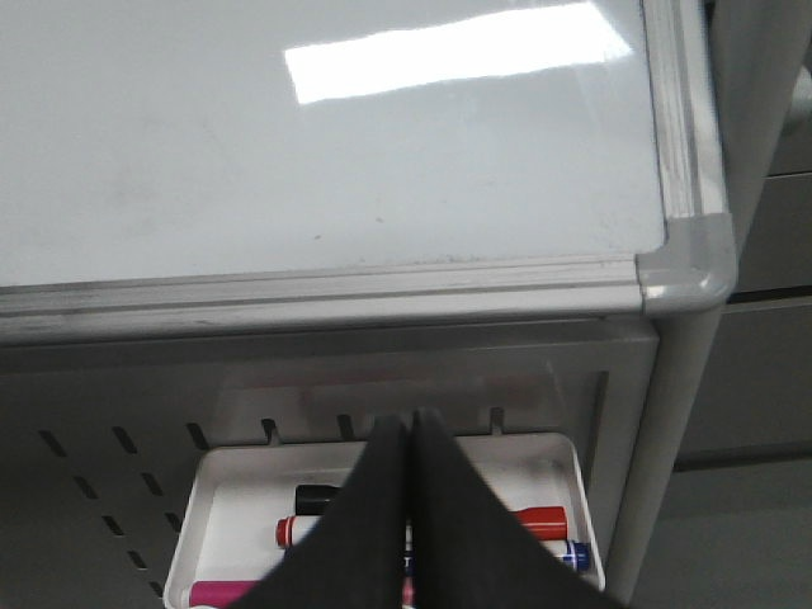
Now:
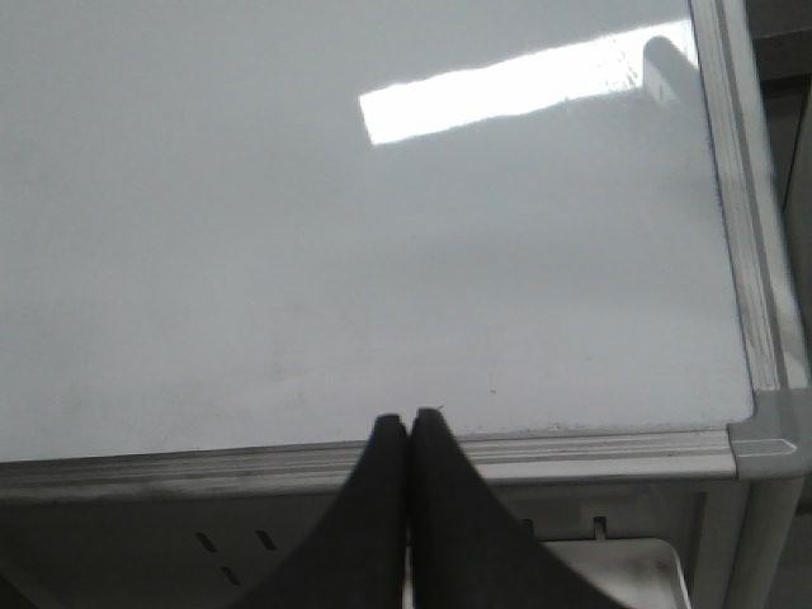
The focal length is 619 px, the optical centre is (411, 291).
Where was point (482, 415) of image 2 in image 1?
[366, 246]
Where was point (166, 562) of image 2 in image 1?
[6, 468]
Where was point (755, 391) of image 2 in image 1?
[667, 219]
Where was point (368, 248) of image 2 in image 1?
[239, 52]
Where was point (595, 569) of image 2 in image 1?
[492, 467]
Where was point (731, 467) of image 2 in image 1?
[637, 300]
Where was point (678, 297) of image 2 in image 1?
[590, 118]
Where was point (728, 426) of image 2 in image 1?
[637, 257]
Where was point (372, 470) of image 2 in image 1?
on the gripper
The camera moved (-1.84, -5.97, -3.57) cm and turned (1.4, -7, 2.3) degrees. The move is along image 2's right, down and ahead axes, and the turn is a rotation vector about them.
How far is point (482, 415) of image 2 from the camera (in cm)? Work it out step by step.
Match in image 1: (366, 246)
Lens distortion: small
Without the rotation = (366, 246) rotated by (-1.4, 7, -2.3) degrees = (440, 262)
Parallax in y = 262 − 415 = -153 px
Pixels from centre = 262 − 291 = -29 px
Depth = (focal length × move down − pixels from centre × move ahead) / parallax = (619 × (-5.97) − (-29) × (-3.57)) / (-153) = (-3695.43 − 103.53) / (-153) = -3798.96 / (-153) = 24.8 cm
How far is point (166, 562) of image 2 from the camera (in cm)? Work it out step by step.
Match in image 1: (6, 468)
Lens distortion: small
Without the rotation = (6, 468) rotated by (-1.4, 7, -2.3) degrees = (111, 486)
Parallax in y = 486 − 562 = -76 px
Pixels from centre = 486 − 291 = 195 px
Depth = (focal length × move down − pixels from centre × move ahead) / parallax = (619 × (-5.97) − 195 × (-3.57)) / (-76) = (-3695.43 − (-696.15)) / (-76) = -2999.28 / (-76) = 39.5 cm
